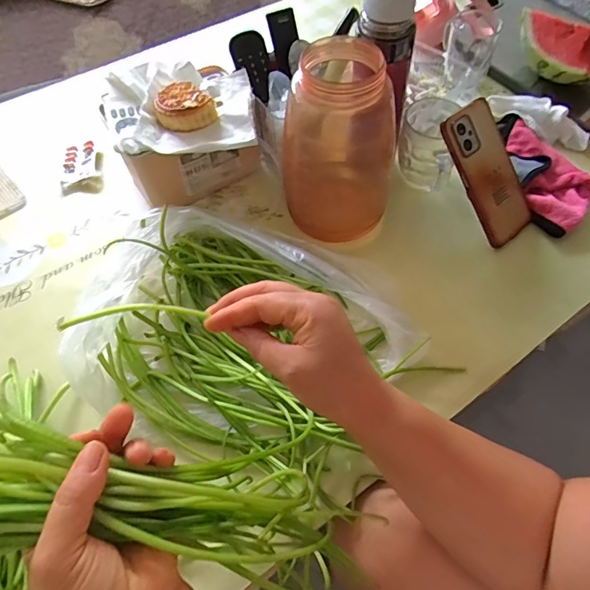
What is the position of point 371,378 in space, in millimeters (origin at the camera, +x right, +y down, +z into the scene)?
(52, 57, 294)

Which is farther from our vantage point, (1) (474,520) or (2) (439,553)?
(2) (439,553)

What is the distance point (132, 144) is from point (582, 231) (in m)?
0.551

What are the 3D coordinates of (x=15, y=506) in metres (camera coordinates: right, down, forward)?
(-0.156, 0.118, 0.252)

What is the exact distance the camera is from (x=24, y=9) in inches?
39.41

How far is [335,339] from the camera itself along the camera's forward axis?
28.5cm

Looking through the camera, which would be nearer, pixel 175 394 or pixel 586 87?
pixel 175 394

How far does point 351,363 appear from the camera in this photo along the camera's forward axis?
287 mm

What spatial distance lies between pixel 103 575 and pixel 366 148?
1.409ft

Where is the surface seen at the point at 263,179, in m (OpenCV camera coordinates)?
(-0.041, -0.151, 0.578)

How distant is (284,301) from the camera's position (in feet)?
0.974

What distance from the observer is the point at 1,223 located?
22.69 inches

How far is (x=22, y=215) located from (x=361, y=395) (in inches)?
20.43

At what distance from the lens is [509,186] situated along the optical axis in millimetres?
513

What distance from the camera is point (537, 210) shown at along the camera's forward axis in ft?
1.758

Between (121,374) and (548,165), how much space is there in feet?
1.876

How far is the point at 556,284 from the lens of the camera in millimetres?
517

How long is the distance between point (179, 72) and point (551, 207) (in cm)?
49.1

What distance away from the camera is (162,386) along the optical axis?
44.3cm

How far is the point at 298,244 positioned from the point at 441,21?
485 millimetres

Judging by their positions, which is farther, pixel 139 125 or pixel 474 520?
pixel 139 125

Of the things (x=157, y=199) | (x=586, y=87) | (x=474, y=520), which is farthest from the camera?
(x=586, y=87)

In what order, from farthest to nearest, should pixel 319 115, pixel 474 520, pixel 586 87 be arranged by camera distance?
pixel 586 87, pixel 319 115, pixel 474 520
